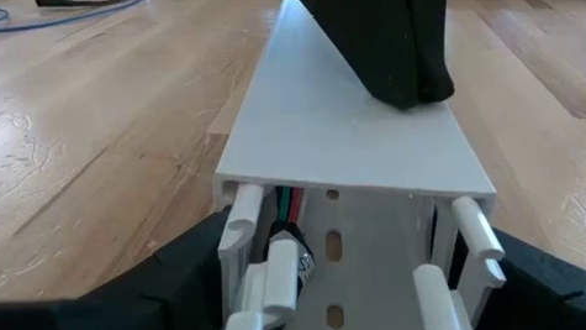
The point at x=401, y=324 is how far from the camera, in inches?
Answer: 4.0 in.
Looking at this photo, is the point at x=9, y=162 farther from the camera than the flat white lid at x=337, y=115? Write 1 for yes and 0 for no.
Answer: 1
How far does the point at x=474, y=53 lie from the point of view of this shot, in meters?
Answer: 0.276 m.
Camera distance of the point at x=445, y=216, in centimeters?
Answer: 8.4 cm.
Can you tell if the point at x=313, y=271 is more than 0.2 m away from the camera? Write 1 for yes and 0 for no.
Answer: 0
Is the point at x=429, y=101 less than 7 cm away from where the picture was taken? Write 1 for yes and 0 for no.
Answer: 0
